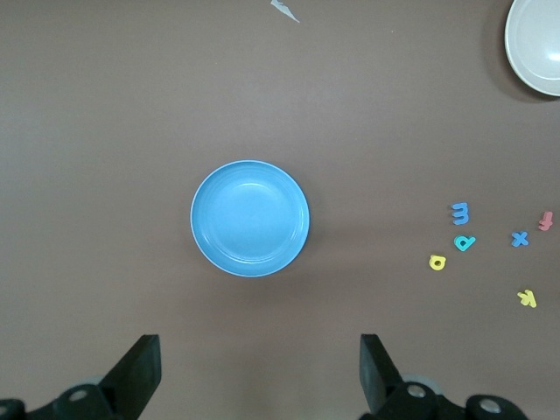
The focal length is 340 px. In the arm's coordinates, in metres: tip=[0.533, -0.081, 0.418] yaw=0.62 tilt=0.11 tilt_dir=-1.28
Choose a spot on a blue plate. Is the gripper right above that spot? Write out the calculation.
Blue plate: pixel (249, 210)
Spot straight below the gripper: (285, 202)
Error right in the image ≈ -0.060 m
Error up in the image ≈ -0.012 m
Image right, in the arm's axes = (cos(yaw), sin(yaw)) = (cos(0.62), sin(0.62)) = (0.814, 0.581)
Image up, in the arm's axes = (-sin(yaw), cos(yaw)) = (-0.581, 0.814)
Move = error right × image right + error up × image up = -0.060 × (0.814, 0.581) + (-0.012) × (-0.581, 0.814) = (-0.042, -0.045) m
Goal = tip + move = (0.533, -0.081) + (-0.042, -0.045) = (0.491, -0.126) m
Length of the move = √((-0.042)² + (-0.045)²) = 0.062 m
Lined up (within 0.02 m)? 0.062 ≥ 0.02, so no
